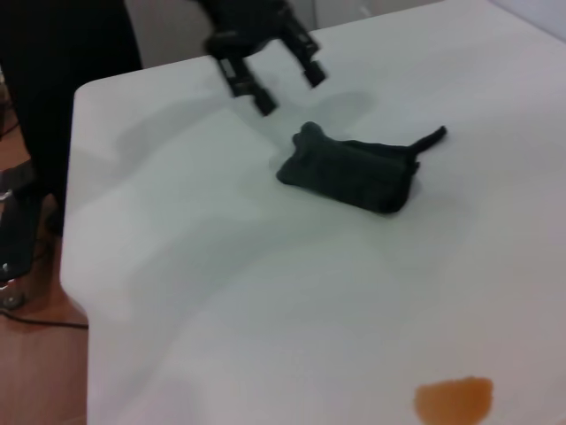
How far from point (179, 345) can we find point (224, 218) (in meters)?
0.13

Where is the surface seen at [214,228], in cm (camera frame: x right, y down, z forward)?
(-6.4, 1.3, 45.7)

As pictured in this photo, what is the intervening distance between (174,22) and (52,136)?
390 mm

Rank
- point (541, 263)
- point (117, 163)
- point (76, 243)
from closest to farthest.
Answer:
point (541, 263) < point (76, 243) < point (117, 163)

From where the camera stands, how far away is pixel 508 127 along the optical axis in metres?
0.52

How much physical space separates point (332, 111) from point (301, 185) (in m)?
0.13

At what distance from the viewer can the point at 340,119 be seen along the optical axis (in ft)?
1.85

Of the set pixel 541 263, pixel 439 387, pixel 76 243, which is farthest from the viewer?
pixel 76 243

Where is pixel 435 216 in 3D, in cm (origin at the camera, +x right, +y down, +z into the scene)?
(12.0, 0.2, 44.1)

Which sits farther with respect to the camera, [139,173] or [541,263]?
[139,173]

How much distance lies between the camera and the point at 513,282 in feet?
1.26

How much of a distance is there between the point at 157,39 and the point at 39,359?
79.8 centimetres

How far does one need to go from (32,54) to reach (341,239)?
35.08 inches

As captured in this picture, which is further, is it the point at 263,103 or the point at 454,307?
the point at 263,103

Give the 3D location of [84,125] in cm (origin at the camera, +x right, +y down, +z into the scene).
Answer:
(-23.1, -10.0, 60.9)

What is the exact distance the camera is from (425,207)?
0.45 metres

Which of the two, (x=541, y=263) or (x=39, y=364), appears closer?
(x=541, y=263)

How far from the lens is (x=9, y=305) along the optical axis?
4.435 ft

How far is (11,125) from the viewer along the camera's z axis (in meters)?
2.10

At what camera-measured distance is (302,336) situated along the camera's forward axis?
366 mm

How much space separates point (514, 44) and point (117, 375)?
570 mm

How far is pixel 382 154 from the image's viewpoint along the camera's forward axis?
1.566 feet

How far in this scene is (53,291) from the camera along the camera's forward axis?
139.8cm
